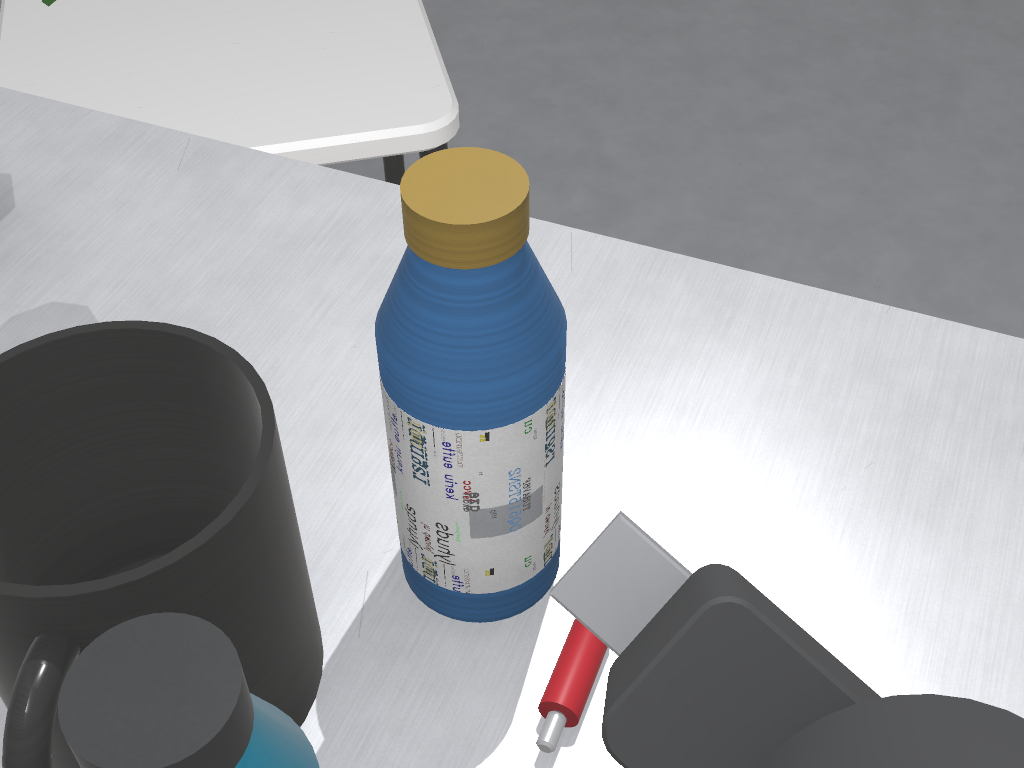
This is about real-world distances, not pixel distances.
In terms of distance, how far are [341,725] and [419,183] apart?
0.157 m

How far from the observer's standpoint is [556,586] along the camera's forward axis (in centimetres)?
20.2

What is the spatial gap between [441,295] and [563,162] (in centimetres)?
163.4

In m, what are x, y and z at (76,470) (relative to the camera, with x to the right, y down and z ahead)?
(-0.122, 0.024, 0.348)

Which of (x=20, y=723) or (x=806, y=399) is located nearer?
(x=20, y=723)

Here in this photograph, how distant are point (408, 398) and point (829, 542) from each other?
157mm

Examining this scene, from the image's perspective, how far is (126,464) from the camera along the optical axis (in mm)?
355

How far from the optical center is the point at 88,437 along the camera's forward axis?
343 millimetres

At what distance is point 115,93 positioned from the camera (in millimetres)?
1196

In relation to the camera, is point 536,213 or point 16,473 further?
point 536,213

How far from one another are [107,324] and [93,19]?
3.585ft

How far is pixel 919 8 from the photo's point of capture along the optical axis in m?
2.210

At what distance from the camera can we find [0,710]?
0.353m

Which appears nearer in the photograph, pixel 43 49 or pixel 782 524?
pixel 782 524

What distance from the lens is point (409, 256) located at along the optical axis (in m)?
0.298

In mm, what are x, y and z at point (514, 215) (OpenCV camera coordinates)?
(1, -38, 282)

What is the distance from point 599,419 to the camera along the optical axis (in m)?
0.430
